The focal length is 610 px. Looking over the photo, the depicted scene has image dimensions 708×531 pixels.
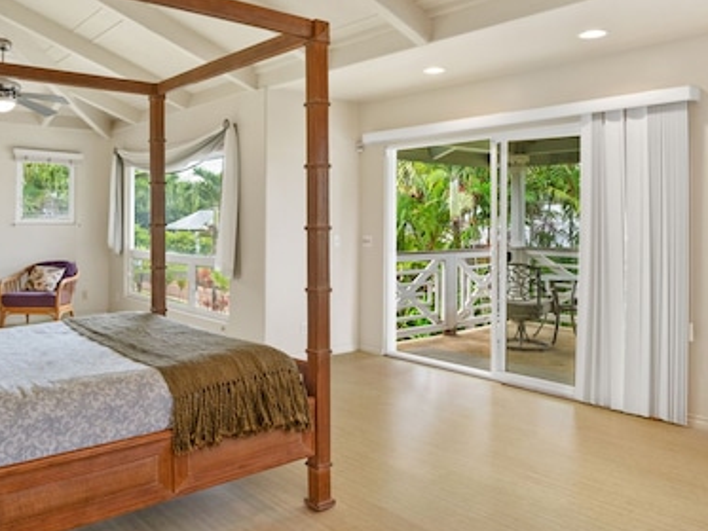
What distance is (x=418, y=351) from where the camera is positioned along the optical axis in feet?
19.9

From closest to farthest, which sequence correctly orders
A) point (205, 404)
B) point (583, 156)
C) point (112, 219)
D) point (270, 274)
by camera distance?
1. point (205, 404)
2. point (583, 156)
3. point (270, 274)
4. point (112, 219)

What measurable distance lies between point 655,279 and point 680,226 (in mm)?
365

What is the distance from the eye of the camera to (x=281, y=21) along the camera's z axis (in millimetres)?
2661

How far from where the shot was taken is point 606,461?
3514 millimetres

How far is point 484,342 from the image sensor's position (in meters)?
6.47

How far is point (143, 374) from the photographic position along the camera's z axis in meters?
2.51

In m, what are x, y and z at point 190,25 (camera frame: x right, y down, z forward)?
(-1.27, -1.87, 4.54)

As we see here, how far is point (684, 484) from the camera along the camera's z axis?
10.7 ft

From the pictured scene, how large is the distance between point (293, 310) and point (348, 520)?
2.88m

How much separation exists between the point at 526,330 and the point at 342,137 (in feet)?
7.85

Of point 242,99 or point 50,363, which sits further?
point 242,99

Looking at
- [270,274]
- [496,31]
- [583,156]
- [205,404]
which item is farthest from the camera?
[270,274]

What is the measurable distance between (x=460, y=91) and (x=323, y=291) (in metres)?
2.93

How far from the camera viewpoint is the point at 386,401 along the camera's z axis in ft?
14.7

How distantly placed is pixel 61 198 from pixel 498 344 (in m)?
5.70

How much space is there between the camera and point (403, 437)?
3.79 m

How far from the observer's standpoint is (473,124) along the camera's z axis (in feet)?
16.1

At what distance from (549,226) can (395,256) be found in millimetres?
1521

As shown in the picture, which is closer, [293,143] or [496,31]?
[496,31]

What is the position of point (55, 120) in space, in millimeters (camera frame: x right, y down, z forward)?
(-3826, -1861, 7384)

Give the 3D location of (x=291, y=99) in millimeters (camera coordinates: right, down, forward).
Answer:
(-562, -1477, 5317)

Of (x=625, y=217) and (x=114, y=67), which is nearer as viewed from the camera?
(x=625, y=217)
